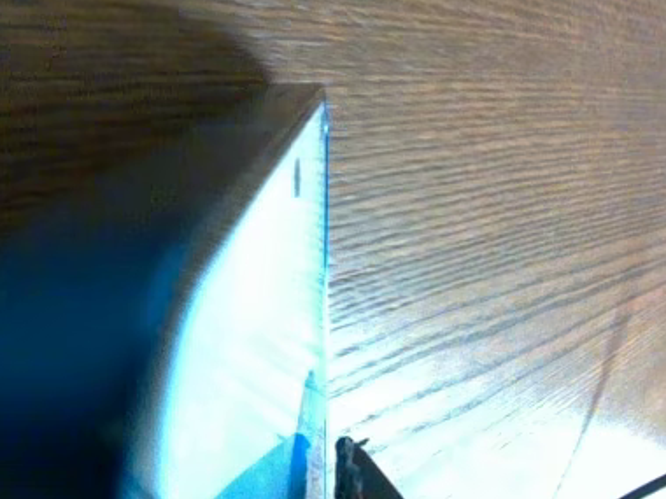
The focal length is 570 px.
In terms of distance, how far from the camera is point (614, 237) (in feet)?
0.638

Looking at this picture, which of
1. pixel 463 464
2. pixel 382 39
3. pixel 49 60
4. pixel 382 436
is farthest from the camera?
pixel 463 464

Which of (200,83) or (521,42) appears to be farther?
(521,42)

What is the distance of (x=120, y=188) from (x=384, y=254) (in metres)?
0.057

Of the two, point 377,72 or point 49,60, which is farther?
point 377,72

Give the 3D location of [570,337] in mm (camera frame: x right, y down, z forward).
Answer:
(78, 29, 191)

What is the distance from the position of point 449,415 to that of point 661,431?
0.258 m

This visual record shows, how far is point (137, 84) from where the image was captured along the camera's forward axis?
0.067m

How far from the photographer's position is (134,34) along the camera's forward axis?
66 millimetres

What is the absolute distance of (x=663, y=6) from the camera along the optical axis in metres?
0.174

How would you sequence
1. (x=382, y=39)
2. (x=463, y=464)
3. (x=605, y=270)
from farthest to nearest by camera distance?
(x=605, y=270) → (x=463, y=464) → (x=382, y=39)

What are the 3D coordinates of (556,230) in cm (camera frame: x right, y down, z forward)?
(6.1, -0.5, 16.2)

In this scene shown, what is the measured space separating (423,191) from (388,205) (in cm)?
1.1

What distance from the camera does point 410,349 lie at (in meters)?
0.125

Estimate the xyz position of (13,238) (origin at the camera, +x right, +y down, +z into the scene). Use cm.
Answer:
(-3.5, -0.1, 6.1)

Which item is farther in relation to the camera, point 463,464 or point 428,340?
point 463,464

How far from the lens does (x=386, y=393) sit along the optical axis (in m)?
0.122

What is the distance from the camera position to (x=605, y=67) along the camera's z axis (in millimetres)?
157

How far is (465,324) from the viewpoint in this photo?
13.9 centimetres

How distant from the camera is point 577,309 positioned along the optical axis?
7.44 inches

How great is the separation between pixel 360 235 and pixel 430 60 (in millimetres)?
34

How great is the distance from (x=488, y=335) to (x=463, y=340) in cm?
1.2

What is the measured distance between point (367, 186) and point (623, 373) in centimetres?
19.8
